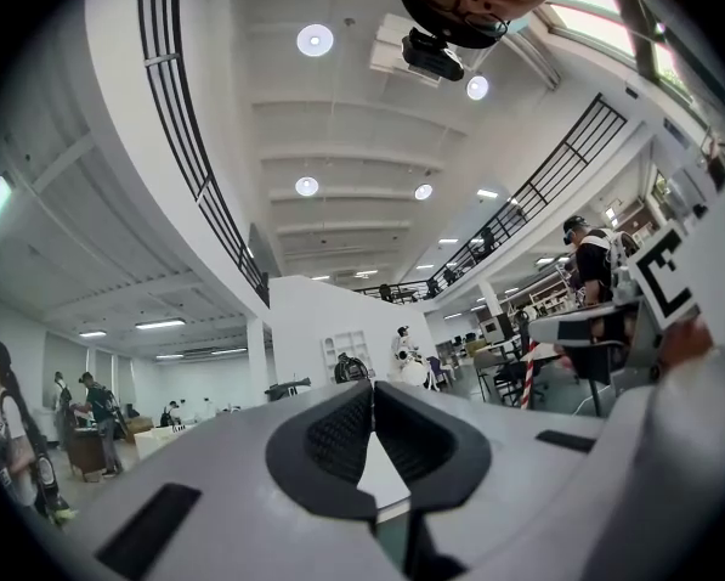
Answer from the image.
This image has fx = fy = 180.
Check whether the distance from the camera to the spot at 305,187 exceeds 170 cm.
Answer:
Yes
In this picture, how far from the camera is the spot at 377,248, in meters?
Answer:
I'd say 9.097 m.
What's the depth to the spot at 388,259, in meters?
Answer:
The depth is 10.215 m.
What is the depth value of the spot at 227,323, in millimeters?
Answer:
Maybe 3604 mm.
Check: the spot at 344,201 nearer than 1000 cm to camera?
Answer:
Yes
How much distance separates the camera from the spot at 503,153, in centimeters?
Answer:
Looks like 351.6 cm.
